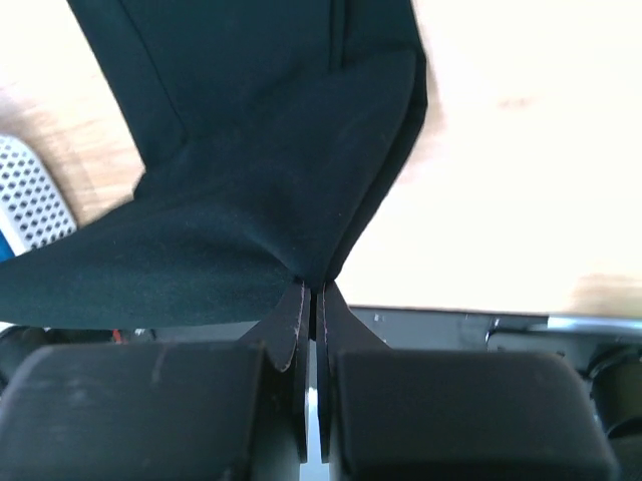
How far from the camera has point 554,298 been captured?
0.281 meters

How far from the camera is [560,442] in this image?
3.0 centimetres

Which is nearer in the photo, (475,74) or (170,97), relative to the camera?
(475,74)

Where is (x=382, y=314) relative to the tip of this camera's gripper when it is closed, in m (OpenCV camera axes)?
(0.056, 0.048, 0.201)

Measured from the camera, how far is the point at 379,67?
0.257 meters

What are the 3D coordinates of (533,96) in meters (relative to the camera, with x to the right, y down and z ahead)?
(0.129, -0.088, 0.238)

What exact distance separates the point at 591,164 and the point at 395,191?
12.6 centimetres

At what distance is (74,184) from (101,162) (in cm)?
6.9

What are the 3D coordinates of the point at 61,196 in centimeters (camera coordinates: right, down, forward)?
(-32.9, -5.4, 49.1)

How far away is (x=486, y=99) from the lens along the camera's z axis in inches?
9.83

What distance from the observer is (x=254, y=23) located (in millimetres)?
285

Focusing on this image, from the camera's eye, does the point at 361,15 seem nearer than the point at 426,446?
No

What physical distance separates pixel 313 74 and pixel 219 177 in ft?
0.335

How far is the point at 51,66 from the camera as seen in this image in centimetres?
40.6

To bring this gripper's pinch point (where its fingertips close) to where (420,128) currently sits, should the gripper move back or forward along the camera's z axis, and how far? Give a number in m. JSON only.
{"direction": "forward", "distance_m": 0.118}

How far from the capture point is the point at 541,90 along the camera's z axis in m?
0.235

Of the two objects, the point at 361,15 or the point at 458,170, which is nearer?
the point at 361,15

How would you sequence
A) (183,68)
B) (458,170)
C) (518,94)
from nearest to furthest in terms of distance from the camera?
1. (518,94)
2. (458,170)
3. (183,68)

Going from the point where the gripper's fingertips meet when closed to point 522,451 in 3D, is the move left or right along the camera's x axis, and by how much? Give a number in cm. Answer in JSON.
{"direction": "right", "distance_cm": 1.8}

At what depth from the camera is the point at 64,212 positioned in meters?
0.473

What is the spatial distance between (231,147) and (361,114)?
0.380 feet

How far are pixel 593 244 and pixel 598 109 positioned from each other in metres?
0.086

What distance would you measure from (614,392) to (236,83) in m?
0.344

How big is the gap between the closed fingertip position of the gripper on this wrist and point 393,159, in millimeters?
140

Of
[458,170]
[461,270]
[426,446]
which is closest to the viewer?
[426,446]

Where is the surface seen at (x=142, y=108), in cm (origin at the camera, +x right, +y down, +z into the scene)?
(-16.9, -12.4, 36.7)

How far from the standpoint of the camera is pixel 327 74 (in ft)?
0.911
